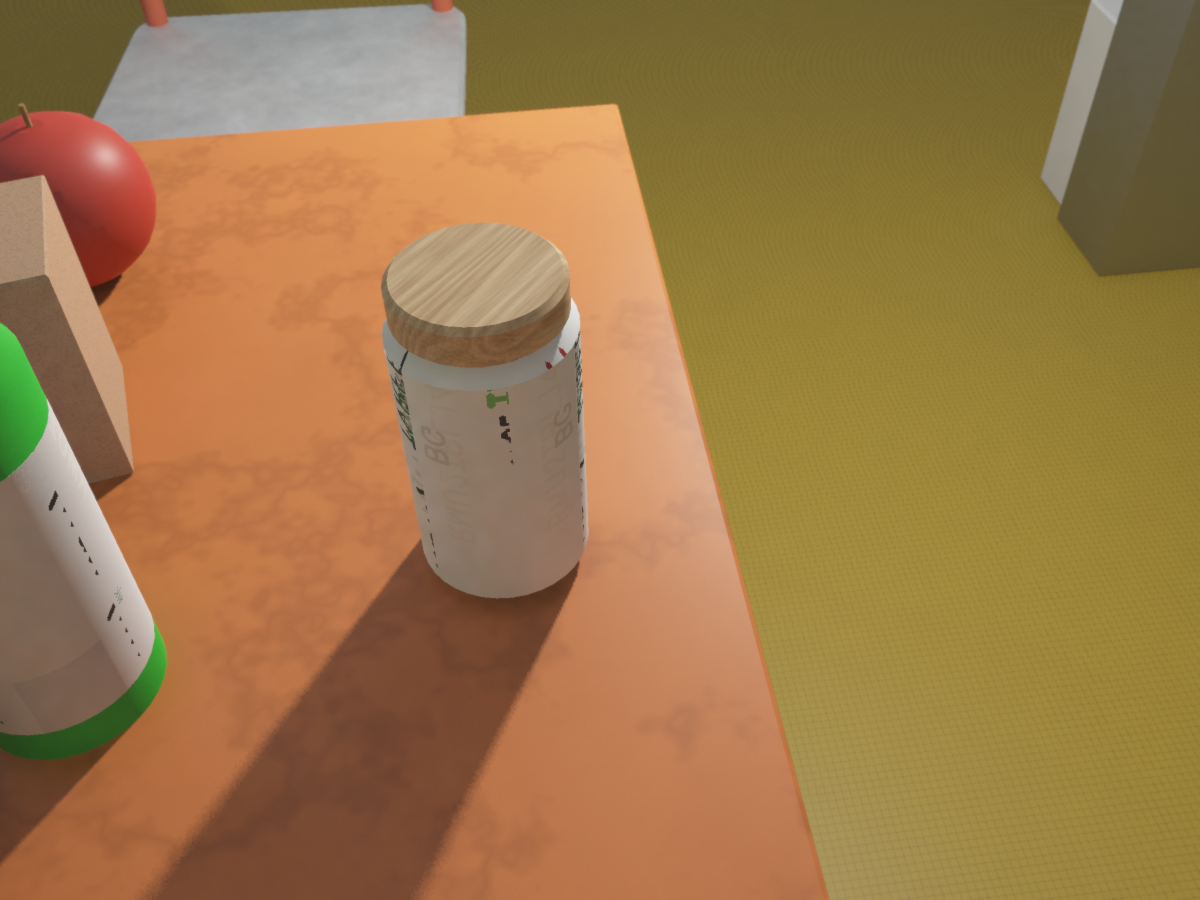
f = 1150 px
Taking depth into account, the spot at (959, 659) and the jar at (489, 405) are 1128 mm apart.
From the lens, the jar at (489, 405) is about 339 mm away.
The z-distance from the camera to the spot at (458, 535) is 383 mm.
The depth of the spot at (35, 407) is 306 mm.
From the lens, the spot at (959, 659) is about 1340 mm away.
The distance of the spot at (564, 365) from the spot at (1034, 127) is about 2116 mm.
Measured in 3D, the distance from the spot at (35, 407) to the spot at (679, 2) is 2549 mm.
